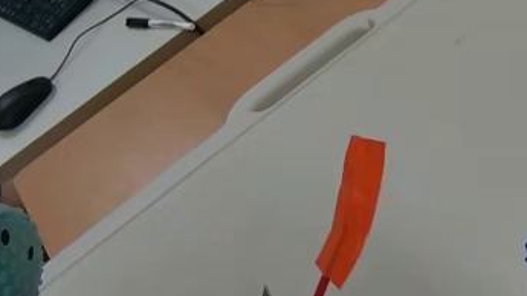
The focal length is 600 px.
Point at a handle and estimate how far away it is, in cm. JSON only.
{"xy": [339, 37], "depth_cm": 41.8}
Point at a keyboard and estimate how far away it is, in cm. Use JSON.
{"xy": [37, 0], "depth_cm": 101.7}
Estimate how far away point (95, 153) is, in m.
0.775
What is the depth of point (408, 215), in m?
0.316
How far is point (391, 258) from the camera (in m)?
0.306
